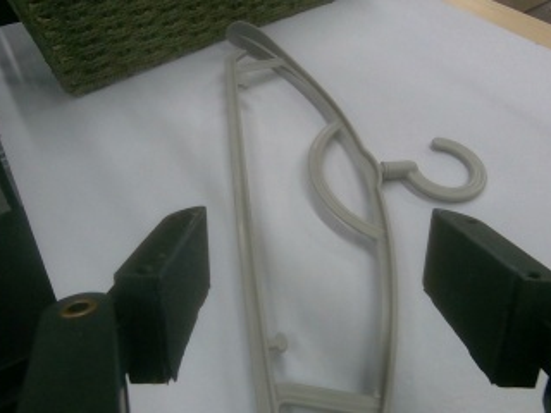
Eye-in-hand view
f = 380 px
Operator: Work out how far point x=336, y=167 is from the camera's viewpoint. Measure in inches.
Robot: It's about 11.5in away.
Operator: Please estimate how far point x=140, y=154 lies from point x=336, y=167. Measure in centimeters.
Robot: Estimated: 16.1cm.
